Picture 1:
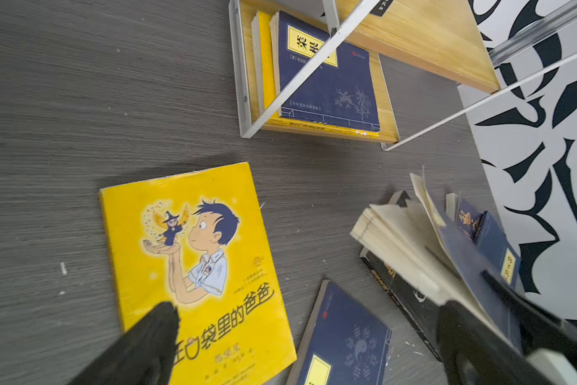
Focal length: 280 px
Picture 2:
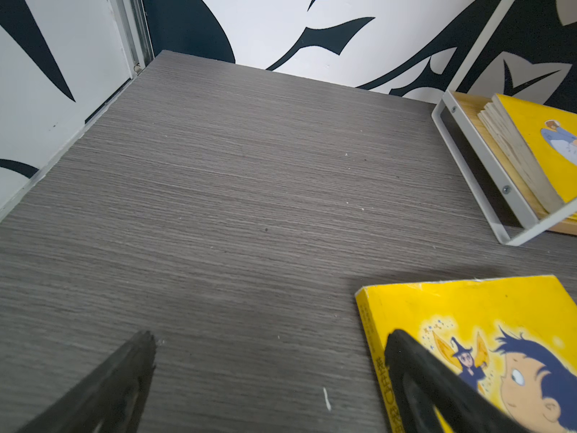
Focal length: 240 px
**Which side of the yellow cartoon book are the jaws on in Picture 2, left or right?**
Left.

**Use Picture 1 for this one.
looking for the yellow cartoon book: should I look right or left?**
Left.

